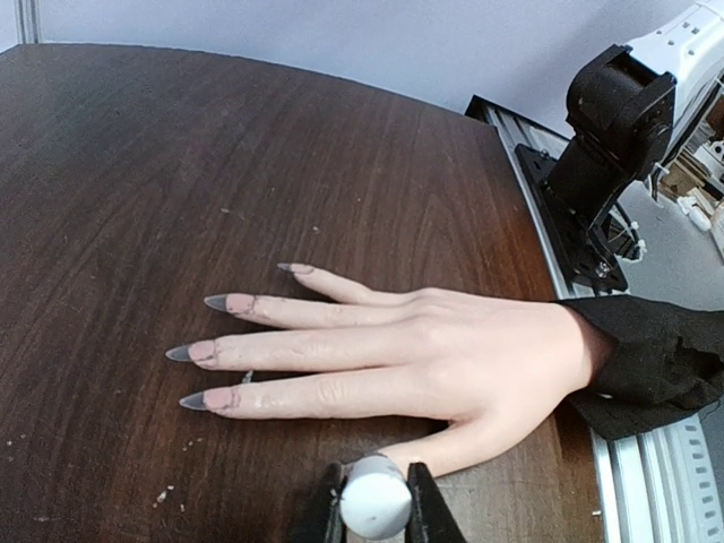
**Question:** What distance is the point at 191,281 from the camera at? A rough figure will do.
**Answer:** The point at 191,281 sits about 17 centimetres away.

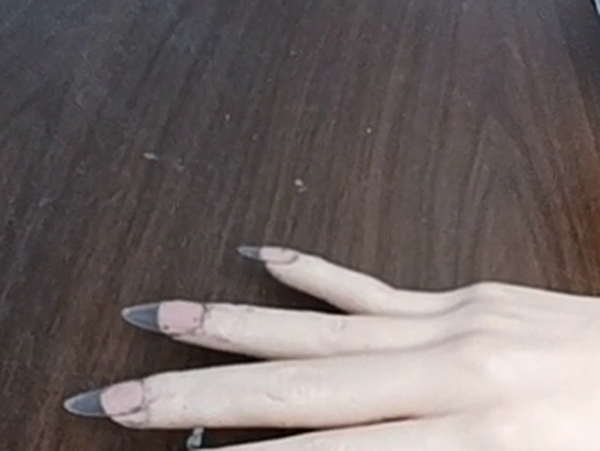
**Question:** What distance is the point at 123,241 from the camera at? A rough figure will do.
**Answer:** The point at 123,241 sits about 20 centimetres away.

